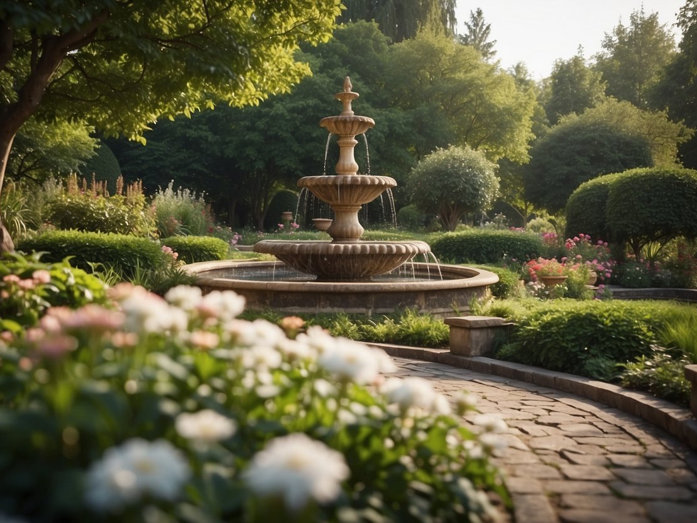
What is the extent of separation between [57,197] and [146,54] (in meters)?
6.20

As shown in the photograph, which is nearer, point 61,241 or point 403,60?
point 61,241

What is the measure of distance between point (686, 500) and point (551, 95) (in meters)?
49.8

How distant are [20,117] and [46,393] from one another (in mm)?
9618

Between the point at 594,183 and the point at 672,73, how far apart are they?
732 inches

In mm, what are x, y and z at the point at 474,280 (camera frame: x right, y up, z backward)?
(1814, -277, -9268)

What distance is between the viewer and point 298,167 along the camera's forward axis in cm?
3153

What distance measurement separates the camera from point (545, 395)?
5.68 meters

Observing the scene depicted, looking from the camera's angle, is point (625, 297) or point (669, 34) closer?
point (625, 297)

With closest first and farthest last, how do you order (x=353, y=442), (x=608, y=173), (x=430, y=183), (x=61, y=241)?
(x=353, y=442) → (x=61, y=241) → (x=430, y=183) → (x=608, y=173)

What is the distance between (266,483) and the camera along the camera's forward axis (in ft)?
4.78

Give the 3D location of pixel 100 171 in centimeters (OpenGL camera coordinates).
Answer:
(-1077, 392, -2771)

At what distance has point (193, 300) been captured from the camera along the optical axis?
2.75m

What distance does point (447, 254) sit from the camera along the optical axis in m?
17.2

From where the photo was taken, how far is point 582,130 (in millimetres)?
32510

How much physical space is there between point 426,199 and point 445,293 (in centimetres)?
1719

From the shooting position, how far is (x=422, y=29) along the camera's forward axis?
116ft

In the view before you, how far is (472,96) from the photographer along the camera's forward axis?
1339 inches

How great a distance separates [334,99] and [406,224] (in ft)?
24.9

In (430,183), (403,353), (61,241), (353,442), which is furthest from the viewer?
(430,183)

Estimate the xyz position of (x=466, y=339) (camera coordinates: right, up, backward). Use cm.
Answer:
(128, -85, -698)

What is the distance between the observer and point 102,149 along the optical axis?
2886 centimetres
